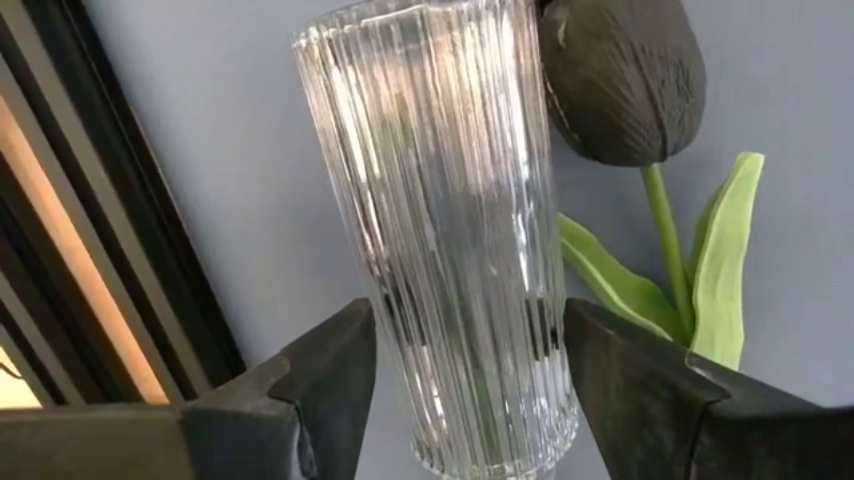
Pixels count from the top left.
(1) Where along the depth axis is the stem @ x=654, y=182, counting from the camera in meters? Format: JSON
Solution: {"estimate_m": 0.106}
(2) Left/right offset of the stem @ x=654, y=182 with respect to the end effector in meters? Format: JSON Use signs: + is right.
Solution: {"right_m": 0.045}
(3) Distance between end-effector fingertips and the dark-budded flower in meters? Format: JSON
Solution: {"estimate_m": 0.068}
